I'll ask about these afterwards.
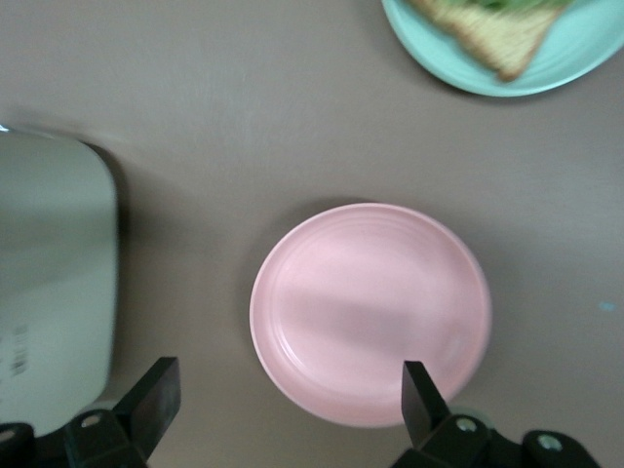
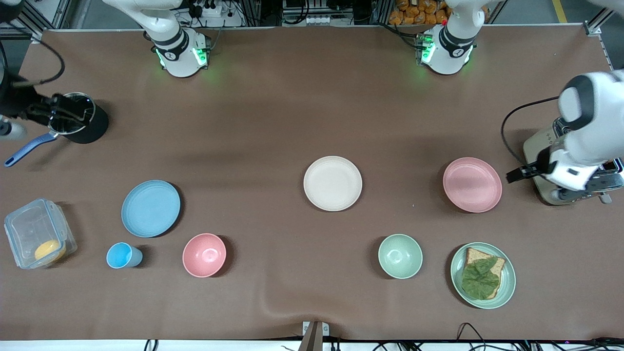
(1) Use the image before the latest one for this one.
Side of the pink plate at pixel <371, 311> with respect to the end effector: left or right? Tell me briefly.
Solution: From what I can see, right.
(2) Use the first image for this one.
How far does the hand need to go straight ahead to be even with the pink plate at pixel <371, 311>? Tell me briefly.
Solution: Roughly 172 millimetres ahead of the tips.
